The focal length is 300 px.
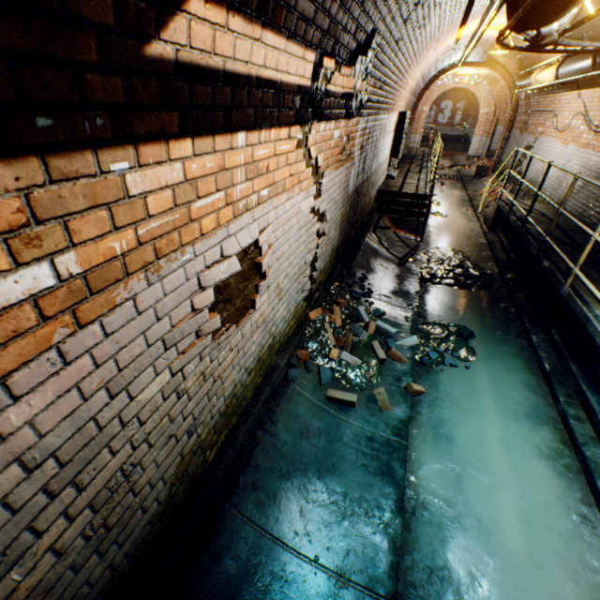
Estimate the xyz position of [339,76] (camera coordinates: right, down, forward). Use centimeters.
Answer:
(37, -209, 280)

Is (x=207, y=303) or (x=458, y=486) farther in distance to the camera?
(x=458, y=486)

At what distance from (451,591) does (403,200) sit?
8.13 meters

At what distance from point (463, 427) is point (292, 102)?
358 cm

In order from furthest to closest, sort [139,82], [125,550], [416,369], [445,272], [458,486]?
[445,272] > [416,369] > [458,486] > [125,550] > [139,82]

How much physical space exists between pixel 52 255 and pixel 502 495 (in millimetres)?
3716

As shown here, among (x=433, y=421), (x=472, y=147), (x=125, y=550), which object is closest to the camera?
(x=125, y=550)

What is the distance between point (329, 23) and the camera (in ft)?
6.89

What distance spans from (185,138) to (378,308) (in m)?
3.84

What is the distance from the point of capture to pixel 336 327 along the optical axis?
3.90m

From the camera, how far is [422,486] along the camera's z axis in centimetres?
280

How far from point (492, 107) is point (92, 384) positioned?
2400 cm

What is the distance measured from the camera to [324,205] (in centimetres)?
359

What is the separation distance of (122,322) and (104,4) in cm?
97

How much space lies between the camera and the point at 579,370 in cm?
371

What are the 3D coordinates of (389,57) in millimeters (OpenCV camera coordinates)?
(1300, -3518, 4355)

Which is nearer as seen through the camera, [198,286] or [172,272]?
[172,272]

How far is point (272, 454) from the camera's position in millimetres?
2596

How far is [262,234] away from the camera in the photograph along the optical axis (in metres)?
2.11

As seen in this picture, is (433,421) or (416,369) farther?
(416,369)

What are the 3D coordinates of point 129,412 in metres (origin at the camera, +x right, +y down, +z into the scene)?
(-0.76, 0.50, 1.34)

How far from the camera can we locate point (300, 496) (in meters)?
2.47

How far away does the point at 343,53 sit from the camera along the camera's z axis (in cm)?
261
